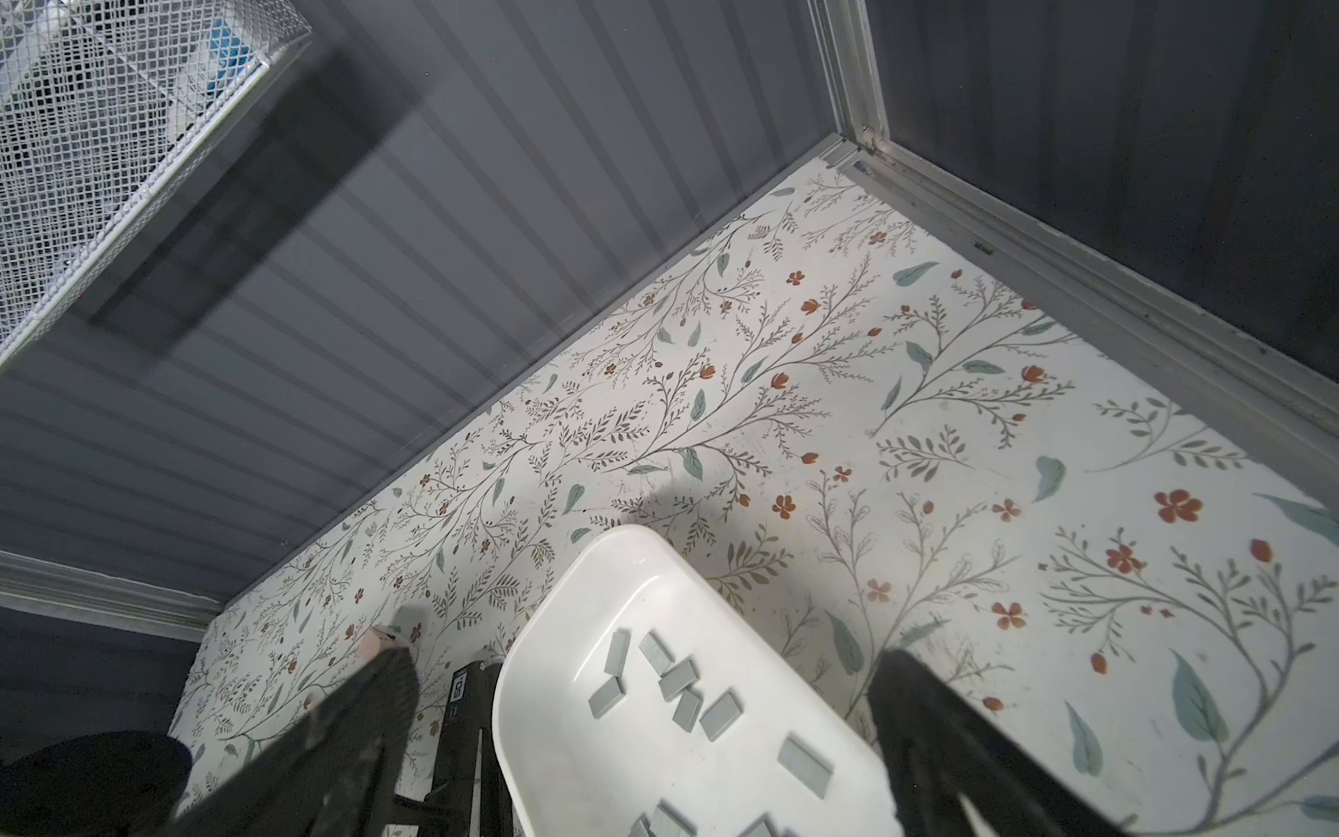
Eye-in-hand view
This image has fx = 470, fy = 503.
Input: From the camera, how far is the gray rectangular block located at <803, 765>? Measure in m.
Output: About 0.257 m
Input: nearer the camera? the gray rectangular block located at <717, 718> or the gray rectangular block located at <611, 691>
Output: The gray rectangular block located at <717, 718>
